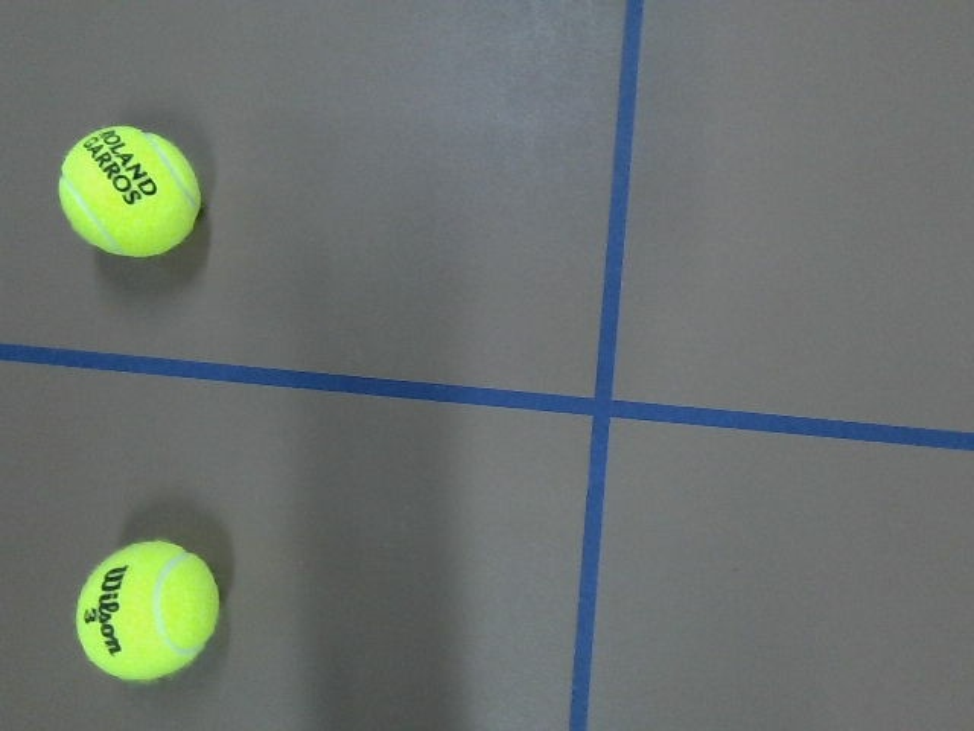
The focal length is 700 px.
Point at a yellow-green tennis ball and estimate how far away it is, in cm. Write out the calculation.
Location: (130, 189)
Endpoints: (109, 252), (148, 133)
Span in pixels = √((148 - 109)² + (252 - 133)²) = 125 px
Actual span ≈ 6.5 cm
Distance = focal length × actual span / span in pixels = 700 × 6.5 / 125 = 36.4 cm
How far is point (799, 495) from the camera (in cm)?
39.8
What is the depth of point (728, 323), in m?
0.403
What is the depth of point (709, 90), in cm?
40.9
